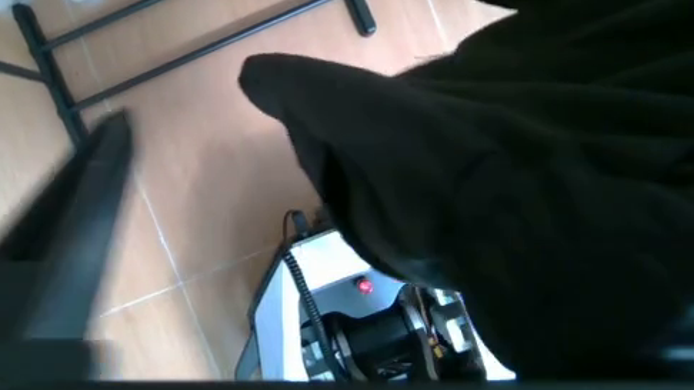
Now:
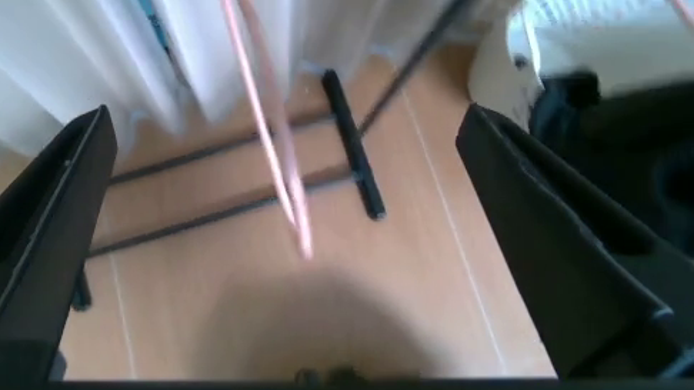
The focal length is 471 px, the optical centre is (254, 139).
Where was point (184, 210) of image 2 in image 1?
[171, 48]
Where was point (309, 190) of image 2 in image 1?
[295, 12]
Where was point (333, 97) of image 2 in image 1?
out of view
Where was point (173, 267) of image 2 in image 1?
[169, 106]
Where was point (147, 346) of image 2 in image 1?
[156, 181]
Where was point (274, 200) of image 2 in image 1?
[260, 27]
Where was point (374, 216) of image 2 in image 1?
[364, 31]
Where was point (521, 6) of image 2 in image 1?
out of view
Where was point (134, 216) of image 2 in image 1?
[121, 60]
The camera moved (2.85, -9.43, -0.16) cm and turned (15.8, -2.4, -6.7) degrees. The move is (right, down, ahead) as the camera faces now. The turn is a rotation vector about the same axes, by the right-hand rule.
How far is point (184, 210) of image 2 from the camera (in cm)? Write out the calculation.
In image 1: (171, 48)
Lens distortion: small
Without the rotation = (171, 48) rotated by (-15.8, 2.4, 6.7) degrees = (196, 171)
Parallax in y = 171 - 210 = -39 px
Pixels from centre = 171 - 139 = 32 px
Depth = (focal length · move down - pixels from centre · move ahead) / parallax = (471 · (-9.43) - 32 · (-0.16)) / (-39) = (-4441.53 - (-5.12)) / (-39) = -4436.41 / (-39) = 113.8 cm
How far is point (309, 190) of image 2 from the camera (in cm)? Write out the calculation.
In image 1: (295, 12)
Lens distortion: small
Without the rotation = (295, 12) rotated by (-15.8, 2.4, 6.7) degrees = (320, 151)
Parallax in y = 151 - 190 = -39 px
Pixels from centre = 151 - 139 = 12 px
Depth = (focal length · move down - pixels from centre · move ahead) / parallax = (471 · (-9.43) - 12 · (-0.16)) / (-39) = (-4441.53 - (-1.92)) / (-39) = -4439.61 / (-39) = 113.8 cm
